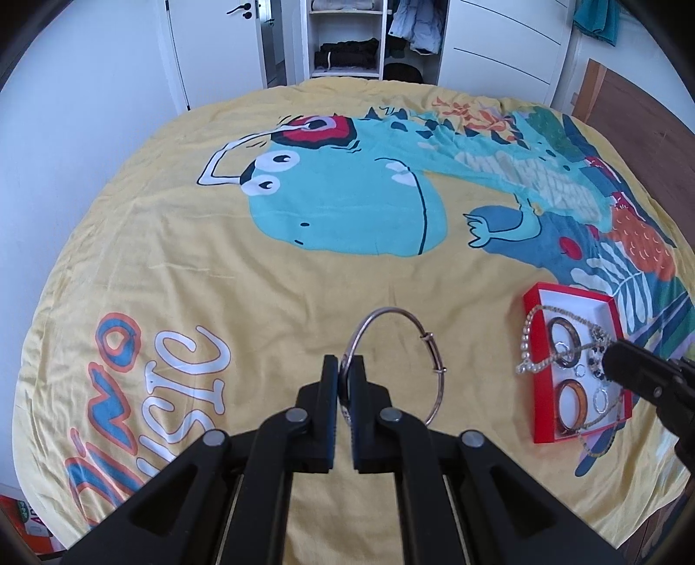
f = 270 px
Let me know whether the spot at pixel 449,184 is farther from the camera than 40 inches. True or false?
False.

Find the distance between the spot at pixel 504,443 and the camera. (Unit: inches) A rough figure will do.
~9 inches.

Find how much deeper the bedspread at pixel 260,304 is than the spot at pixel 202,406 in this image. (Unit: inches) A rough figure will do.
~3 inches.

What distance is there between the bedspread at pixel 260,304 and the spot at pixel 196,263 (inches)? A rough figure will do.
~5 inches.

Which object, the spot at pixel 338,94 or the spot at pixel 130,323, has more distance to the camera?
The spot at pixel 338,94.

